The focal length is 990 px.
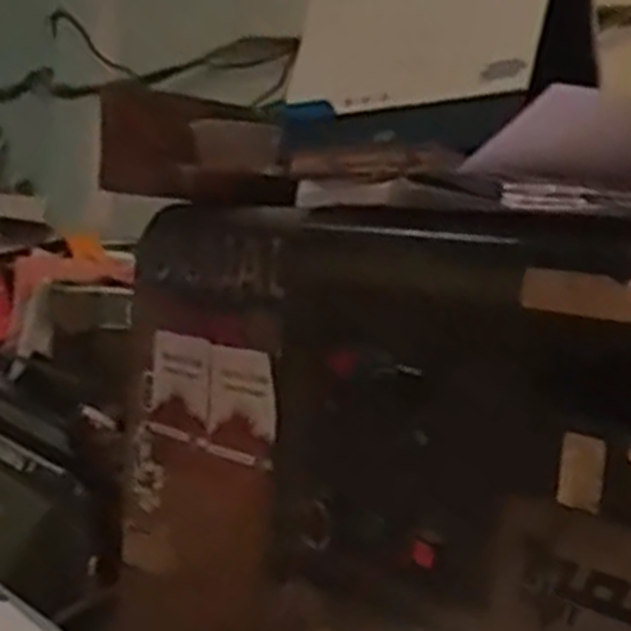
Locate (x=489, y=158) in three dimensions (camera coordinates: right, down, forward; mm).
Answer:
(90, -81, 513)

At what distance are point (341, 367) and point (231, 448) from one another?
0.793 ft

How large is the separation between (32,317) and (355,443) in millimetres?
1722

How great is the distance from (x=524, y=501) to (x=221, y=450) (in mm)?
386

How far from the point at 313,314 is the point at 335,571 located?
0.178 m

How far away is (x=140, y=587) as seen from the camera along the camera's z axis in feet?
3.415

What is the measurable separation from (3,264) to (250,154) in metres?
1.506

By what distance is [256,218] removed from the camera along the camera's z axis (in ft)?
2.597

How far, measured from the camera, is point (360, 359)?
0.649 metres

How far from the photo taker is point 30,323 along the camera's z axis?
2.260 m

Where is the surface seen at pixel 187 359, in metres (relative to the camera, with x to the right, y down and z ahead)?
(-0.113, 0.040, 0.893)

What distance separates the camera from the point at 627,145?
0.512 m

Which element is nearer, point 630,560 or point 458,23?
point 630,560

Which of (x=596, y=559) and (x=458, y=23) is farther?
(x=458, y=23)

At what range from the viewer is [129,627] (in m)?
1.057

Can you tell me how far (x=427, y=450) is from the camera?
605 millimetres

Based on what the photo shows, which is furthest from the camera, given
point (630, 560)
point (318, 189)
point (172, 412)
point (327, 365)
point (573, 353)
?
point (172, 412)

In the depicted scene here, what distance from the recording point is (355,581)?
2.204 ft

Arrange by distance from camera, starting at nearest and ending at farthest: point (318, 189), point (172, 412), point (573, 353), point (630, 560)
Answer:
point (630, 560)
point (573, 353)
point (318, 189)
point (172, 412)

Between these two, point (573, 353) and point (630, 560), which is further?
point (573, 353)

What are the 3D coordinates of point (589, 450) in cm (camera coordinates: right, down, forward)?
(14.6, 7.1, 51.4)

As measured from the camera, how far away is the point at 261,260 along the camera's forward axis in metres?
0.820

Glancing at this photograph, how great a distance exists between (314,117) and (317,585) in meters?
0.350
